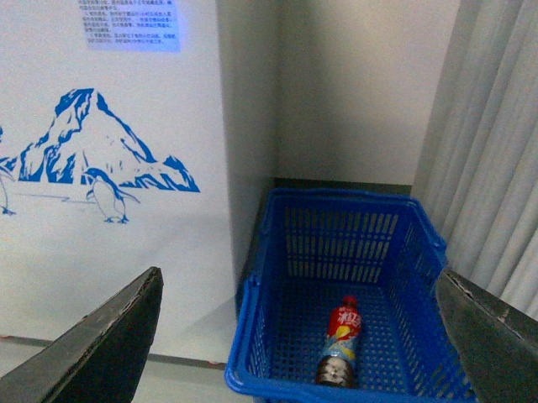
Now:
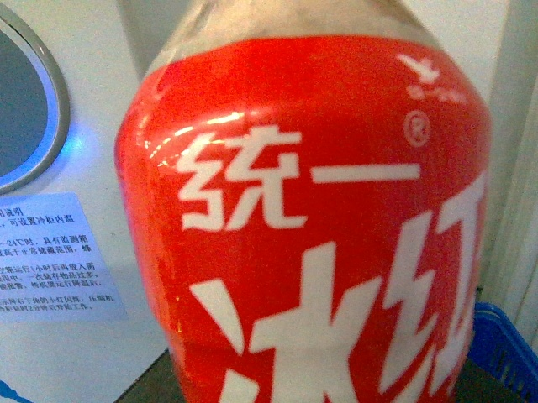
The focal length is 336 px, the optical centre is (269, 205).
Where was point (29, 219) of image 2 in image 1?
out of view
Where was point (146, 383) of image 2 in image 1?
on the gripper
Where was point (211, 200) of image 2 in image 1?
out of view
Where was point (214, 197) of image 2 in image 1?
out of view
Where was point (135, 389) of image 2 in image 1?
on the gripper
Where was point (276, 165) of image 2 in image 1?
out of view
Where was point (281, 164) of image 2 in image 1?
out of view
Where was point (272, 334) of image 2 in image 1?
out of view
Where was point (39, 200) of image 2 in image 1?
out of view
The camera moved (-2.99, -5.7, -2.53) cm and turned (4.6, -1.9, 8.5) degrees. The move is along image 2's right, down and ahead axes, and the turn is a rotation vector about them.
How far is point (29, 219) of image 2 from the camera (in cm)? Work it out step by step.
Same point in image 1: out of view, so can't triangulate
Depth ≈ 17.5 cm
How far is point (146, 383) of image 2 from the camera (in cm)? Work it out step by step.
Same point in image 1: it moves with the camera, so can't triangulate
Depth ≈ 6.1 cm
